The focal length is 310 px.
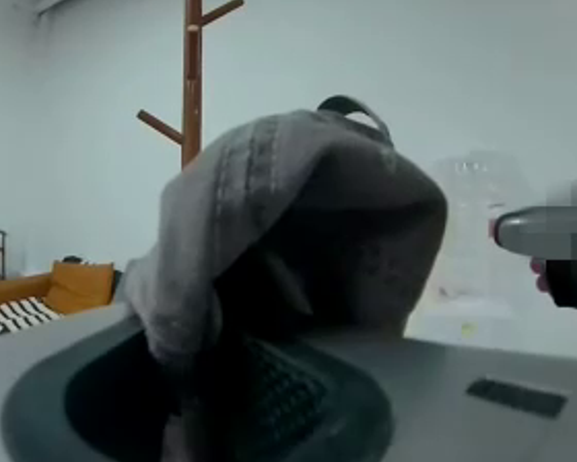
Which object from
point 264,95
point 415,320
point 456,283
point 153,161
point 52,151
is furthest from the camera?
point 52,151

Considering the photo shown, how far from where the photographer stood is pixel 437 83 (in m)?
1.196

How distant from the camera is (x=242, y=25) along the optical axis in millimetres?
1344

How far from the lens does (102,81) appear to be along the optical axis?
160.3 centimetres

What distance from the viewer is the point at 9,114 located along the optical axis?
1.633 metres

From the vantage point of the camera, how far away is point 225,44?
137.5cm

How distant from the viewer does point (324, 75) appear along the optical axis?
50.99 inches

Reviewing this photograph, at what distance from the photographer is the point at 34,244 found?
191.7 centimetres

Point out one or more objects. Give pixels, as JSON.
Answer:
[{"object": "grey cap", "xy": [316, 221]}]

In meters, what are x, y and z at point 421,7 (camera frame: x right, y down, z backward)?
(0.643, -0.902, -1.153)

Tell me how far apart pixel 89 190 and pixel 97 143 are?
321 millimetres

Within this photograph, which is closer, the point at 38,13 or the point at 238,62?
the point at 238,62

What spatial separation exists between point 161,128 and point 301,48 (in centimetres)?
111.1

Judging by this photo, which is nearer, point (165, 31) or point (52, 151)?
point (165, 31)

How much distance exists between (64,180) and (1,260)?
2.571ft

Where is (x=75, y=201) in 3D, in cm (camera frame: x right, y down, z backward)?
(-139.8, -14.1, -175.0)

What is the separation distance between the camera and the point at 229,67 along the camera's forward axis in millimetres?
1391

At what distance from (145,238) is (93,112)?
36.81 inches
